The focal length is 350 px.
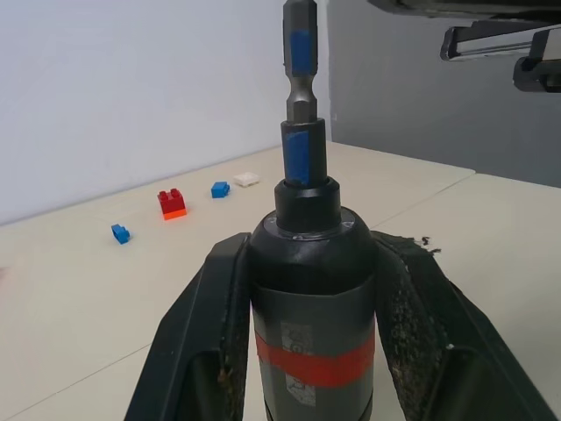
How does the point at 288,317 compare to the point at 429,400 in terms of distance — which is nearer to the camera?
the point at 429,400

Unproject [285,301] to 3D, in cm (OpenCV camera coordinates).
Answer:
(0.1, 2.1, 8.2)

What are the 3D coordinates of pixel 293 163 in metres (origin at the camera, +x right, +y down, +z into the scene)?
(0.003, -0.011, 0.082)

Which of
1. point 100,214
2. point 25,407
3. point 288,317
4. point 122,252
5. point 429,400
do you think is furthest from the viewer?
point 100,214

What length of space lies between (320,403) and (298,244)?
0.044 metres

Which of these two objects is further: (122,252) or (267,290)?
(122,252)

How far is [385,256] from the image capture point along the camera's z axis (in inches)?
3.23

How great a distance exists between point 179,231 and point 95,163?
0.258 meters

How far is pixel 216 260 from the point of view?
0.078 metres

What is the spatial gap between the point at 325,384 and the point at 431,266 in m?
0.042

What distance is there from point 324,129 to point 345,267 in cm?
3.3

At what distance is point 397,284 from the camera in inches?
2.92

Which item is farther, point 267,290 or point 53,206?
point 53,206

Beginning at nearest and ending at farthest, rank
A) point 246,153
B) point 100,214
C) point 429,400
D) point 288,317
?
point 429,400 → point 288,317 → point 100,214 → point 246,153

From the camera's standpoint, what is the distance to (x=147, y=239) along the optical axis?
44.7 cm

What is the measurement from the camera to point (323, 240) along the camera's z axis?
82mm

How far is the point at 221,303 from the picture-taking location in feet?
0.218

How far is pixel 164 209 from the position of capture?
49.3 cm

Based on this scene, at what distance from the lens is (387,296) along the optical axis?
3.16 inches

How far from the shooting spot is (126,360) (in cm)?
25.8

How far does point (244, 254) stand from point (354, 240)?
1.05 inches

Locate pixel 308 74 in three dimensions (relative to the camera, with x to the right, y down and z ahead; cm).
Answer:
(0.6, -3.0, 7.6)

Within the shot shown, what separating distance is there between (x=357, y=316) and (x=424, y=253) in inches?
0.88
